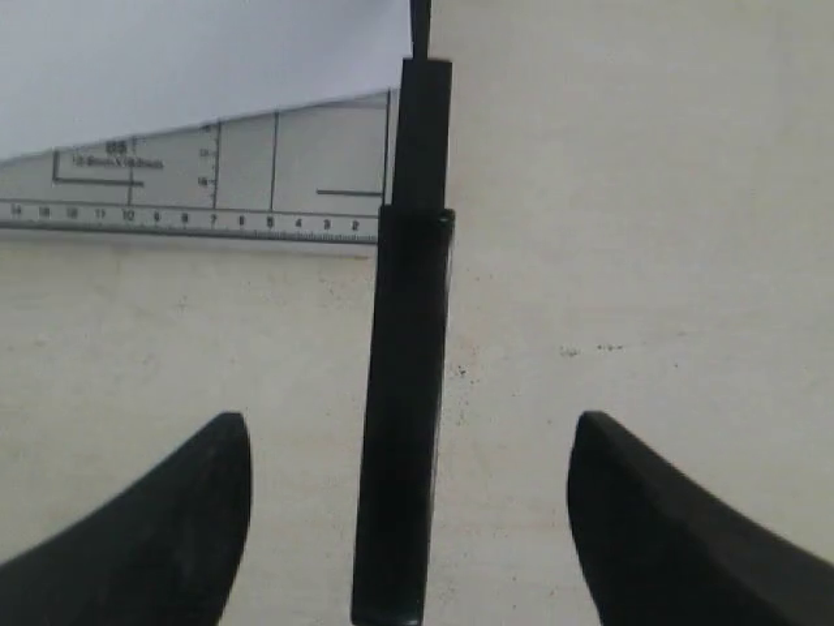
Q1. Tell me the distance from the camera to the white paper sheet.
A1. 9.0 inches

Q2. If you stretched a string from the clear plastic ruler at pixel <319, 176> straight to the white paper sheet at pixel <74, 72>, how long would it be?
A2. 3.7 inches

